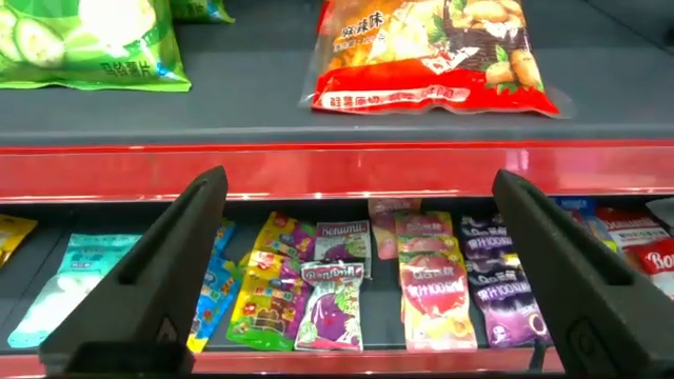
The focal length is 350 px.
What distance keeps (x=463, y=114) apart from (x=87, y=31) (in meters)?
0.283

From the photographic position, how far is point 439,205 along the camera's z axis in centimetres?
70.7

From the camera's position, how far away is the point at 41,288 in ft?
1.866

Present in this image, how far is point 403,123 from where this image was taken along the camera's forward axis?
24.0cm

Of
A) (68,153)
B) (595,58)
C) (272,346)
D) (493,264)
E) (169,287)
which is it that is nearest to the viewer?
(169,287)

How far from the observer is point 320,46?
0.270m

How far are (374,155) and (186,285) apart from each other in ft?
0.532

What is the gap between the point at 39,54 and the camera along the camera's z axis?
0.849 feet

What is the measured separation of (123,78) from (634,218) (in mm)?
885

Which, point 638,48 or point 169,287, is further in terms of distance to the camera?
point 638,48

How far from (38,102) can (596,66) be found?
471mm

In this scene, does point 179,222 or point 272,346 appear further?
point 272,346

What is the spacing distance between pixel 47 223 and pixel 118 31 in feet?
1.887

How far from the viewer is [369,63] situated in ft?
0.802

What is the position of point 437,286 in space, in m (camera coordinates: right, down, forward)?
(0.164, 0.147, 0.575)

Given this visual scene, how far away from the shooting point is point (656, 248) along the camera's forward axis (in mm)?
628

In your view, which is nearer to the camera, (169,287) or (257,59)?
(169,287)

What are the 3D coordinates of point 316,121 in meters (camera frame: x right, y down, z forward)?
(-0.015, -0.054, 0.245)

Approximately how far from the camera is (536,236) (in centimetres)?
10.0

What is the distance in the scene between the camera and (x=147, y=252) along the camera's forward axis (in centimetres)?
8.8

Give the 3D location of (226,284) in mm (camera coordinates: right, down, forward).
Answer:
(-190, 148, 594)

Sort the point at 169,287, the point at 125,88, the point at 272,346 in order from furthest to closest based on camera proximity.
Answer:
the point at 272,346, the point at 125,88, the point at 169,287

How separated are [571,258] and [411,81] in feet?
0.605
